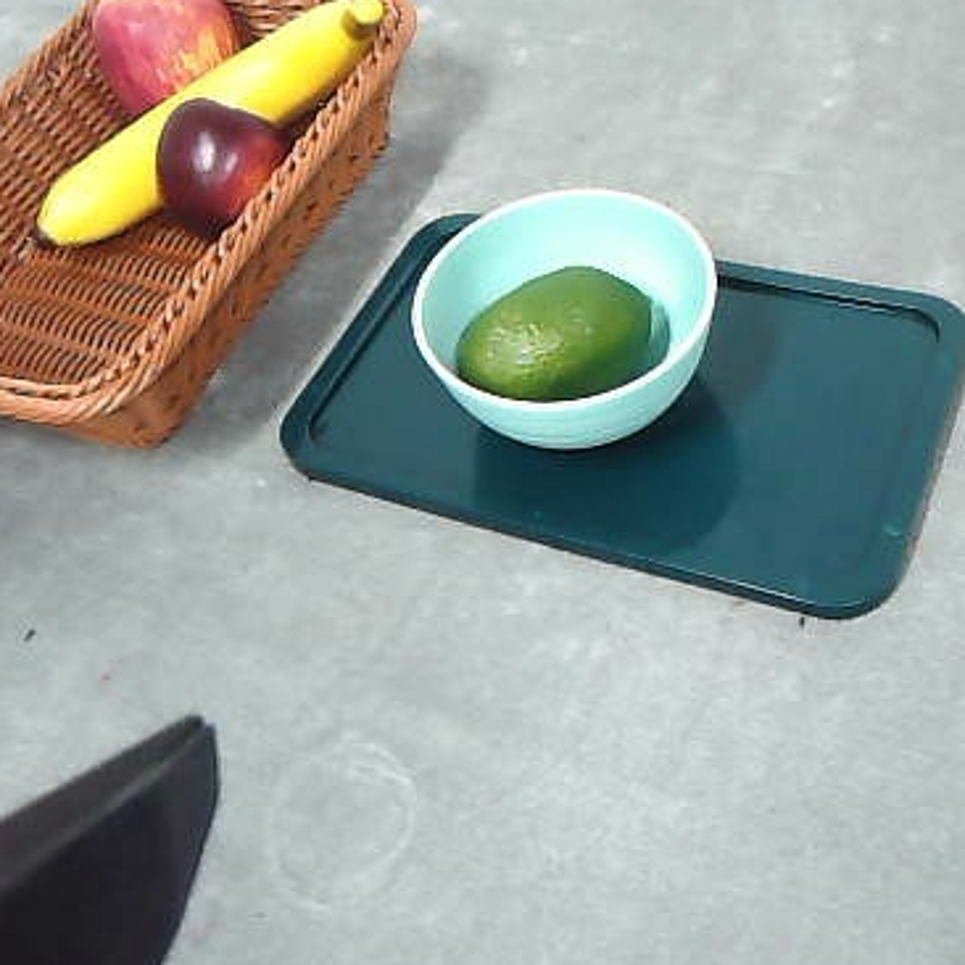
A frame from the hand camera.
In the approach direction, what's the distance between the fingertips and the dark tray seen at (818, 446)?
0.341 m.
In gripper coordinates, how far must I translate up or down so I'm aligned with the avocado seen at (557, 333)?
Down 0.046 m.
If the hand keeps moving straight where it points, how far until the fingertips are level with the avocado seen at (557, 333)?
0.343 m.
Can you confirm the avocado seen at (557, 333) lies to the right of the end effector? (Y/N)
N.
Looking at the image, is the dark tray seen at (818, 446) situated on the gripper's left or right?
Right.
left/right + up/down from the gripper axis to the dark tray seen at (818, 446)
Right 0.076 m and down 0.093 m.
